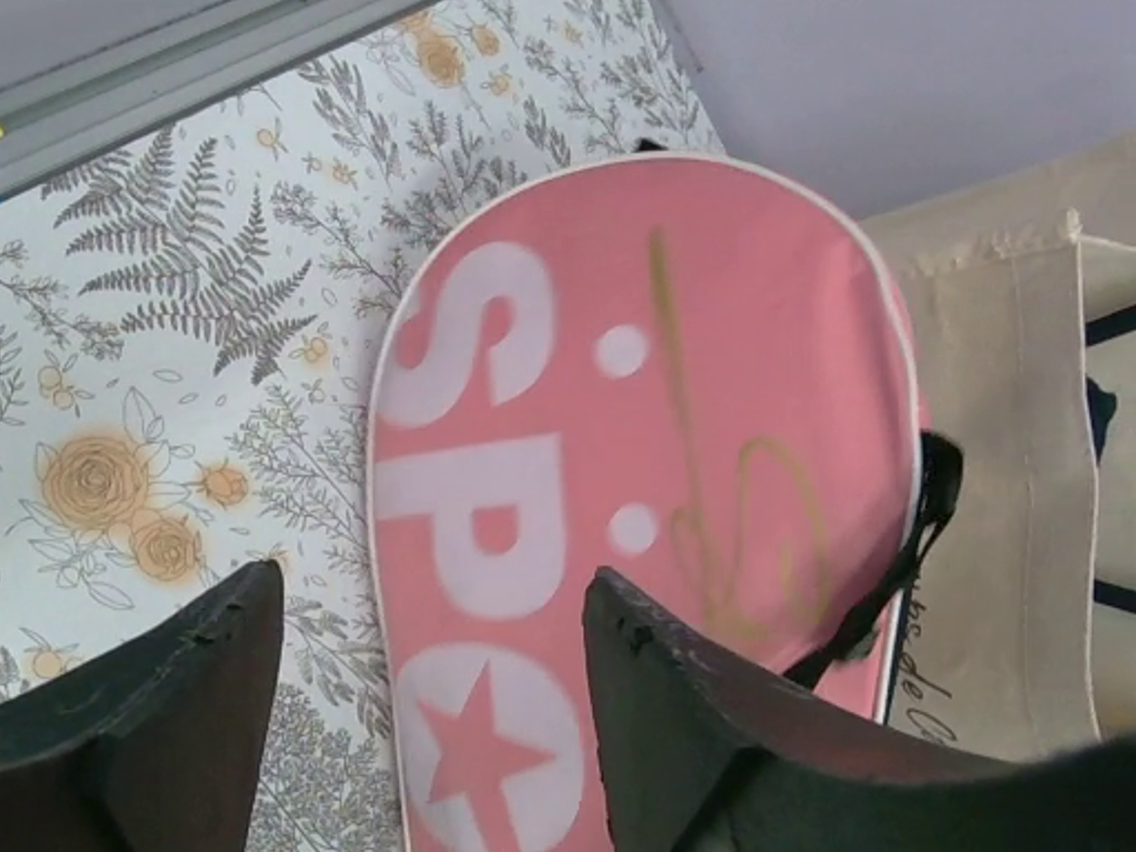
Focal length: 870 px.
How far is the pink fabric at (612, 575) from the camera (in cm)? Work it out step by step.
Real size ≈ 21.3 cm
Opposite edges: (378, 583), (886, 567)
Apparent size = √((886 - 378)² + (583 - 567)²) = 508 px
Depth = focal length × real size / apparent size = 870 × 21.3 / 508 = 36.5 cm
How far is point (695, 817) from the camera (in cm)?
8.6
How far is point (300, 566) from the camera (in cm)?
41.2
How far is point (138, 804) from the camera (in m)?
0.082
